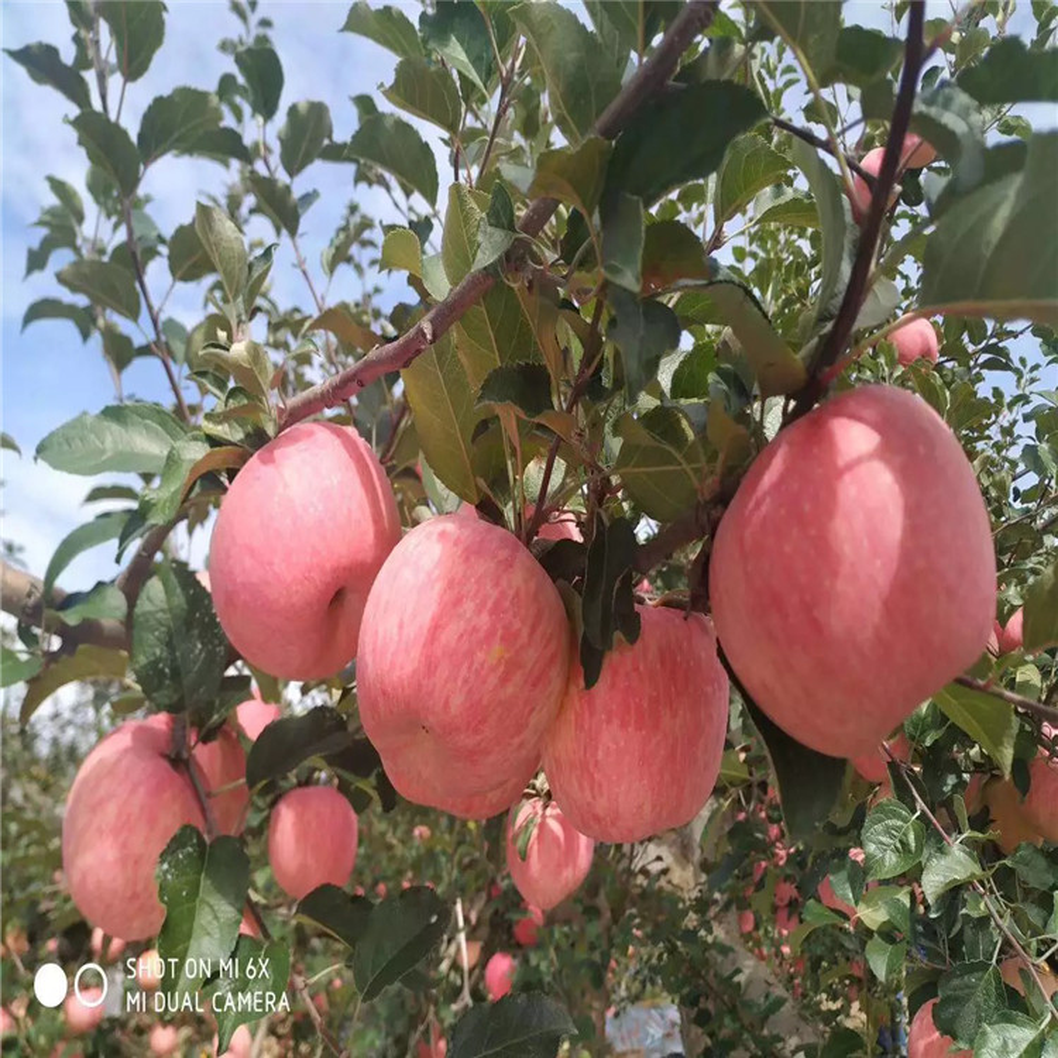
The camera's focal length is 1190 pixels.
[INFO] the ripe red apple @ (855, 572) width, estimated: 7 cm.
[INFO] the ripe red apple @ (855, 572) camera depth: 30 cm.
